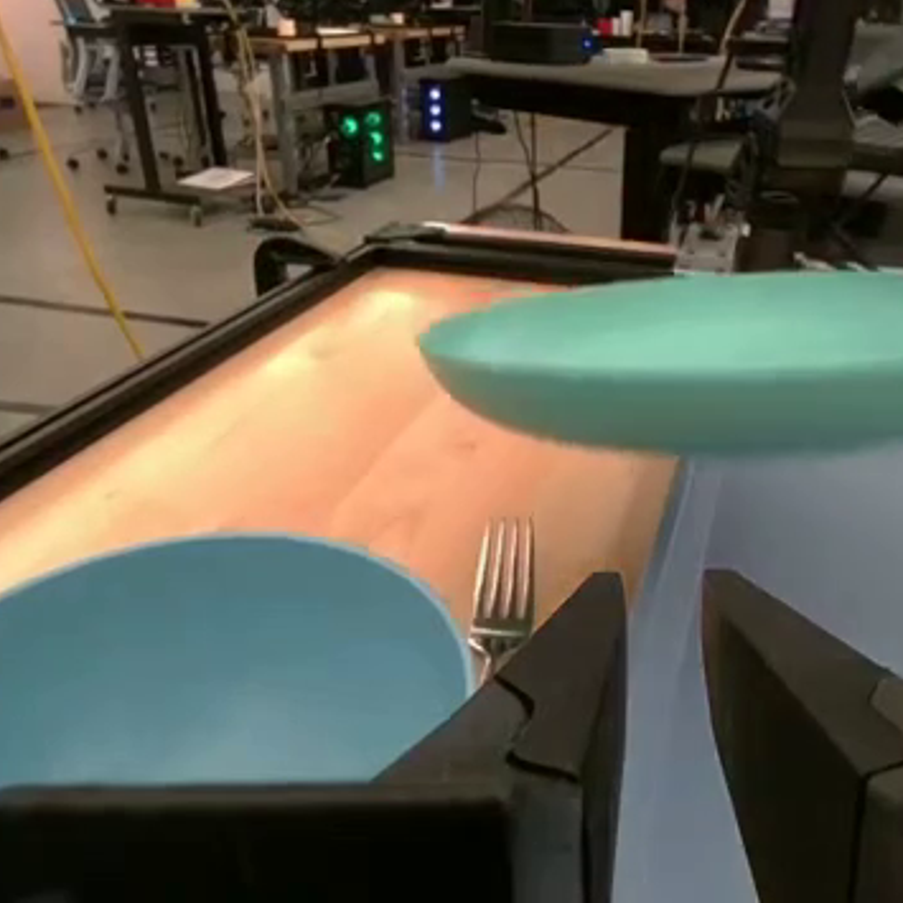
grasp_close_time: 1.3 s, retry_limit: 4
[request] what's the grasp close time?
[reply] 1.3 s
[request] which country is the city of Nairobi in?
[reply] Nairobi is in Kenya.
[request] Robot self-check: advance 20 cm in gripper direction; still short of the fork at pixel x=499, y=578?
[reply] yes
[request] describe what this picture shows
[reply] A black two-fingered gripper is over a wooden tabletop with a fork, a blue dish and a green dish, with desks and lit-up computers in the background.
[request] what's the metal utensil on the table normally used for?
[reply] picking up and eating food
